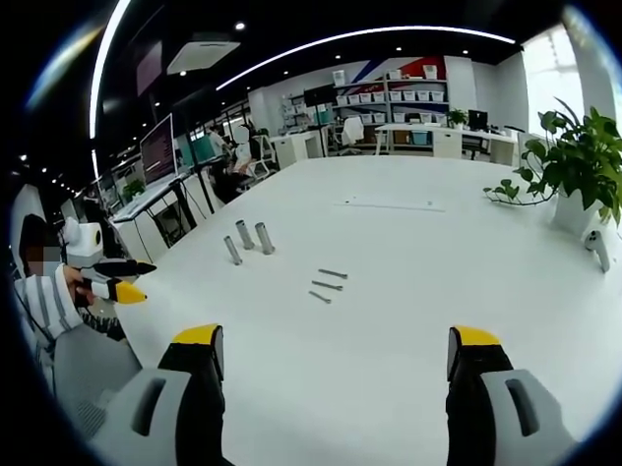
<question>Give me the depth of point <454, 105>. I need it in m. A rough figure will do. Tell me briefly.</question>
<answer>Maybe 3.2 m.</answer>
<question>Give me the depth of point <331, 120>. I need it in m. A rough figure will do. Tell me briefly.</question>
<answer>Maybe 3.7 m.</answer>
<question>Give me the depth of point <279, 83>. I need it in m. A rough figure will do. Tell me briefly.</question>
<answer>Maybe 4.9 m.</answer>
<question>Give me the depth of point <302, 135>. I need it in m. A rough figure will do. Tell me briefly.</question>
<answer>Maybe 3.4 m.</answer>
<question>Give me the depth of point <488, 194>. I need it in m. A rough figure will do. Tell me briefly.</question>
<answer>Maybe 0.5 m.</answer>
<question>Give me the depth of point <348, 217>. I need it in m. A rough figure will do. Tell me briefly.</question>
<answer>Maybe 0.5 m.</answer>
